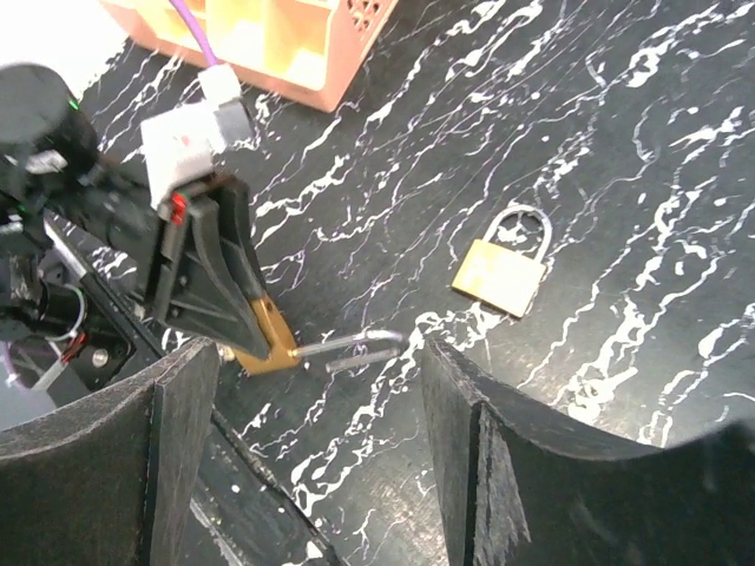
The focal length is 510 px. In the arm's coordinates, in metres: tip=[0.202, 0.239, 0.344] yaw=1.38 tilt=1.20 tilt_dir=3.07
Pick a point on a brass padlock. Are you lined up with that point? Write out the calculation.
Brass padlock: pixel (499, 276)
Spot straight below the gripper: (447, 416)
Gap right in the image ≈ 0.057 m
Gap up in the image ≈ 0.118 m
Image right, in the arm's axes = (cos(yaw), sin(yaw)) = (cos(1.38), sin(1.38)) = (0.190, 0.982)
Image up, in the arm's axes = (-sin(yaw), cos(yaw)) = (-0.982, 0.190)
Move = gap right × image right + gap up × image up = 0.057 × (0.190, 0.982) + 0.118 × (-0.982, 0.190) = (-0.105, 0.078) m
Target = tip + move = (0.202, 0.239) + (-0.105, 0.078) = (0.097, 0.317) m
Distance to move = √((-0.105)² + 0.078²) = 0.131 m
Lined up (within 0.02 m)? 0.131 ≥ 0.02, so no
